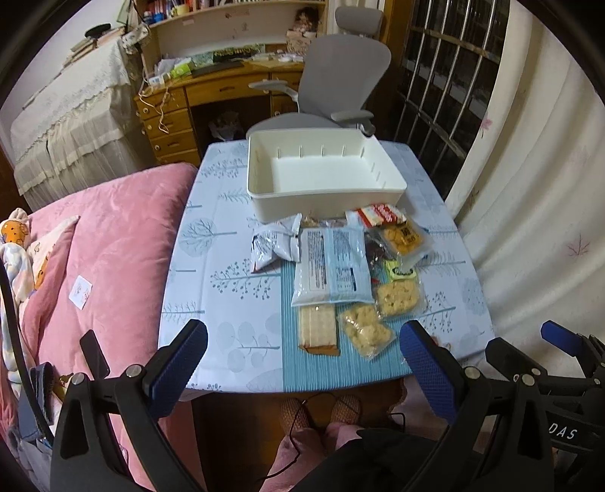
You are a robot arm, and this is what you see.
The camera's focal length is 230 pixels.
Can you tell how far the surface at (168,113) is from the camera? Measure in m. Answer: approximately 1.033 meters
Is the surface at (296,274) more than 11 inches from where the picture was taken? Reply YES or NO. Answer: YES
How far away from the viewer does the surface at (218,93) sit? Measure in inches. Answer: approximately 40.4 inches
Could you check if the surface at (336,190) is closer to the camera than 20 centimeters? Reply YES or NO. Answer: NO
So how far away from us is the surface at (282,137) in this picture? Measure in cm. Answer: approximately 53.5 centimeters
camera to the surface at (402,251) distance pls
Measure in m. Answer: approximately 0.389 meters
